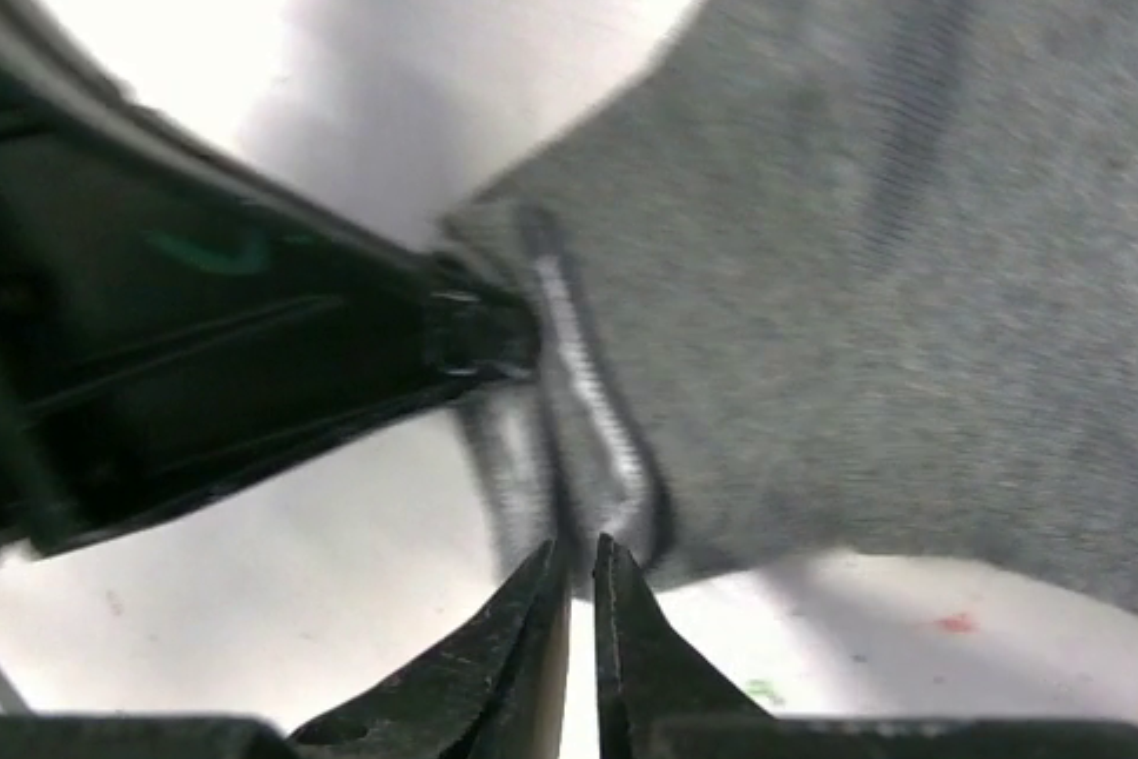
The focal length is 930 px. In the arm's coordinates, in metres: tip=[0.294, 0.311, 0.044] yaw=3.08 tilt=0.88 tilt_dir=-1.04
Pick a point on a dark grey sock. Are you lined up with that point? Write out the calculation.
Dark grey sock: pixel (958, 233)
Where the gripper would land if lowered straight down: (665, 529)
Gap right in the image ≈ 0.048 m
Gap up in the image ≈ 0.052 m
Image right, in the arm's axes = (cos(yaw), sin(yaw)) = (cos(3.08), sin(3.08)) = (-0.998, 0.062)
Image up, in the arm's axes = (-sin(yaw), cos(yaw)) = (-0.062, -0.998)
Move = gap right × image right + gap up × image up = 0.048 × (-0.998, 0.062) + 0.052 × (-0.062, -0.998) = (-0.051, -0.049) m
Target = tip + move = (0.294, 0.311) + (-0.051, -0.049) = (0.243, 0.262) m
Distance to move = √((-0.051)² + (-0.049)²) = 0.071 m
Lined up (within 0.02 m)? 0.071 ≥ 0.02, so no
